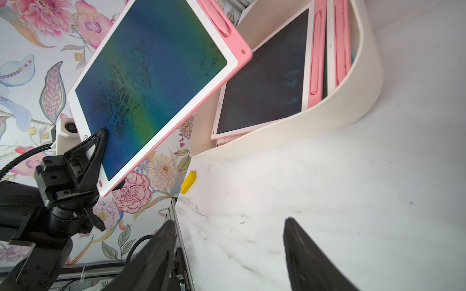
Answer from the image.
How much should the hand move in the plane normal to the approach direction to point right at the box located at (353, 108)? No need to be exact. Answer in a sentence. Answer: To line the gripper up with the box located at (353, 108) in its own frame, it should move 12 cm to the right and 4 cm up.
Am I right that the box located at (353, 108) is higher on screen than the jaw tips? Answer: Yes.
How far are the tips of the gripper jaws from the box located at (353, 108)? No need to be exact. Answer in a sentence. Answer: From the end effector fingertips to the box it is 16 cm.
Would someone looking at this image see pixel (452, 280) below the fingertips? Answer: Yes.
